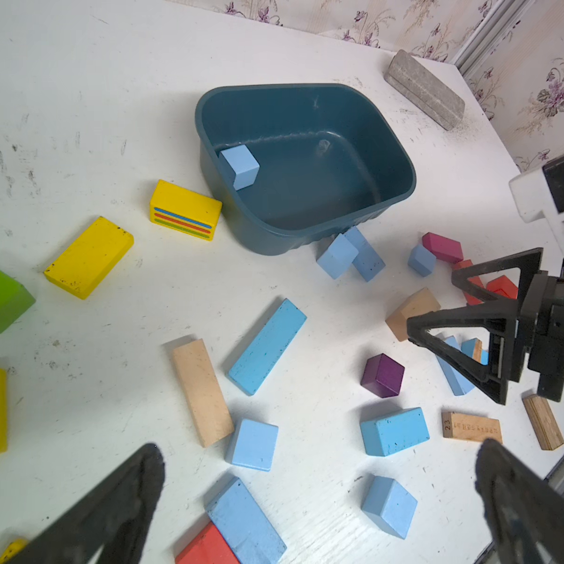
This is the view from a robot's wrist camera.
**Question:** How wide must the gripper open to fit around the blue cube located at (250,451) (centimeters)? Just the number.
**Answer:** 3.3

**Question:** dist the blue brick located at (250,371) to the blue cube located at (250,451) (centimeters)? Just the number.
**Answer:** 5.9

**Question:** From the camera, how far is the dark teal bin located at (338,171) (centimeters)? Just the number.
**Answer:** 42.9

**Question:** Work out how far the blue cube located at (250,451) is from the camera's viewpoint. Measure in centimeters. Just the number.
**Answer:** 23.7

